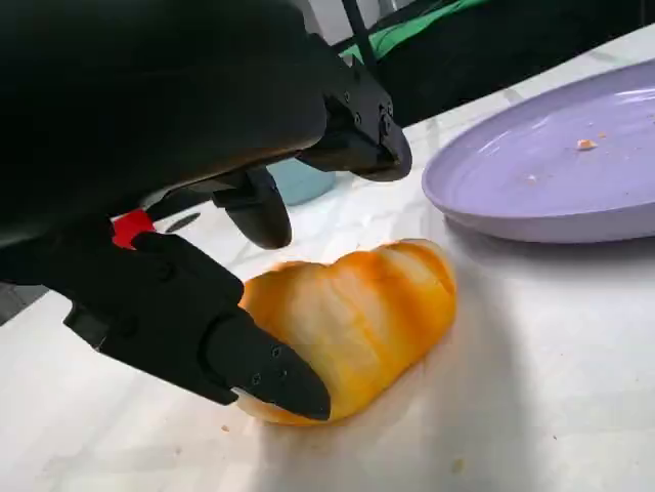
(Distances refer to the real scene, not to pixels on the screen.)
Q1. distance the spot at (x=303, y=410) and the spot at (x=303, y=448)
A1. 34 millimeters

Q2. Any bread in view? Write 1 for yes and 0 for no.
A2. 1

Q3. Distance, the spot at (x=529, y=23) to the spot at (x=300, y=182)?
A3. 559 millimeters

